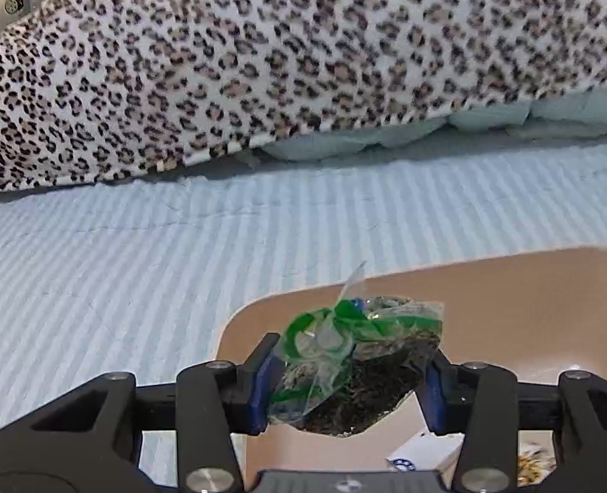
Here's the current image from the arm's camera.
From where the picture was taken, point 235,301 is about 45.8 cm away.
Looking at point 207,458 and point 43,274, what sits nearer the lens is point 207,458.
The Euclidean distance from point 235,301 to point 558,414 measures 39.6 cm.
The 3D distance between point 572,190 and point 469,190 comes to 14.7 cm.
Of point 558,414 and point 572,190, the shallower in depth is point 558,414.
The range from the camera to point 368,200 is 59.7 cm.
The z-distance from the camera to point 469,190 is 58.9 cm.
